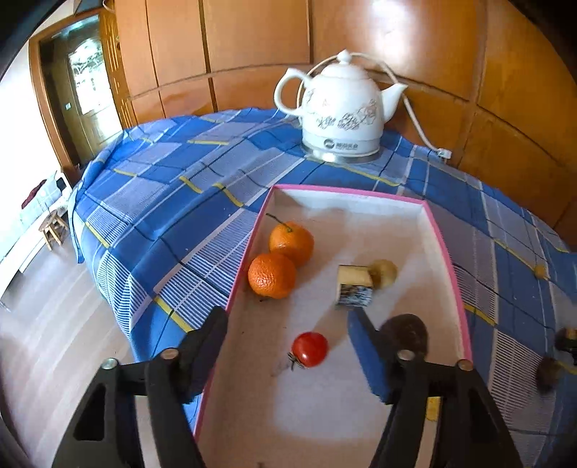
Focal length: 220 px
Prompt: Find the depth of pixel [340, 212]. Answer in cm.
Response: 25.3 cm.

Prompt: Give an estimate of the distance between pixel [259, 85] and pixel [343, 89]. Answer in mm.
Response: 379 mm.

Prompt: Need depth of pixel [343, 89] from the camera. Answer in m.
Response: 0.263 m.

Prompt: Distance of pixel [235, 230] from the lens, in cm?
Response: 25.0 cm.

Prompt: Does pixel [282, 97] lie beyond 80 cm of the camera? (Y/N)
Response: N.

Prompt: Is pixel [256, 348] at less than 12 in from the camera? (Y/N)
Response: Y.

